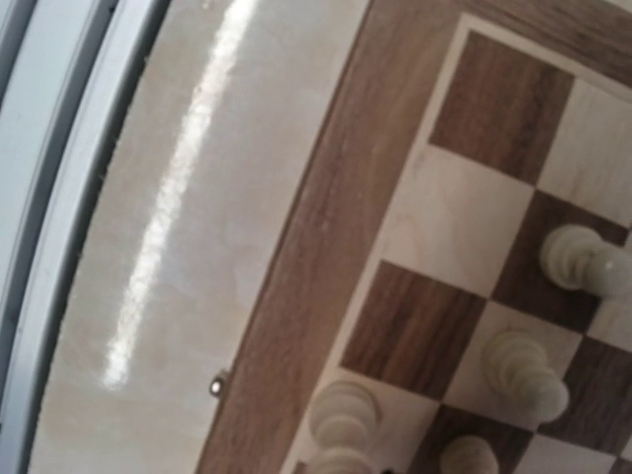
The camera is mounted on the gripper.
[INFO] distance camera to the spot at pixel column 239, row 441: 5 inches
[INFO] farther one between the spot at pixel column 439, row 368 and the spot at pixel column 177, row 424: The spot at pixel column 177, row 424
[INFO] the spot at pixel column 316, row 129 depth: 6 inches
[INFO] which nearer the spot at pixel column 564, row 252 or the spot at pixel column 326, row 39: The spot at pixel column 564, row 252
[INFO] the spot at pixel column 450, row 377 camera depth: 5 inches
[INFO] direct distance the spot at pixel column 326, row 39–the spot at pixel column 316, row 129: 1 inch
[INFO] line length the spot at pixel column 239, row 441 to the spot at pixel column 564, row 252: 4 inches
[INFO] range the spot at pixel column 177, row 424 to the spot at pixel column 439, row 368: 4 inches
